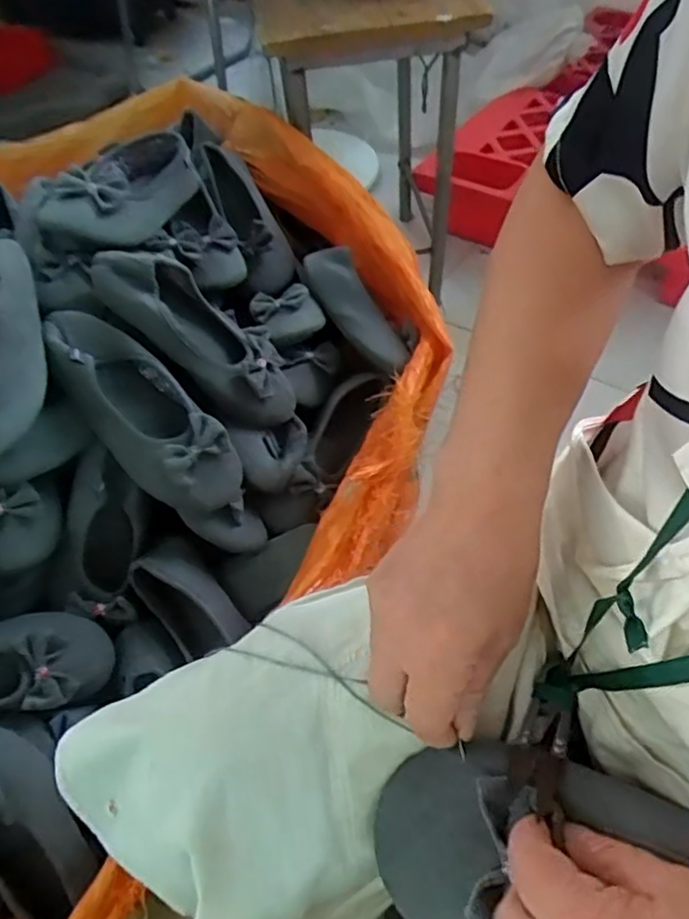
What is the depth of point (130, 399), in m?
0.603
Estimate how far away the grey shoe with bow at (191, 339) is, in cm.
66.8
